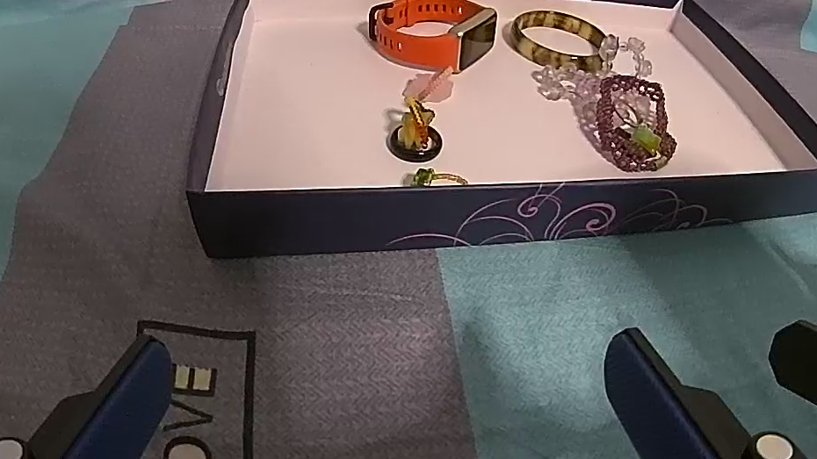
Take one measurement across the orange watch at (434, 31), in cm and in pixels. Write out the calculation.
Actual span ≈ 6.9 cm
Edges: (368, 29), (495, 33)
Apparent span = √((495 - 368)² + (33 - 29)²) = 127 px
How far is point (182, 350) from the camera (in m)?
0.155
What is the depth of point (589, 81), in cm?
26.8
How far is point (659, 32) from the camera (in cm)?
33.6
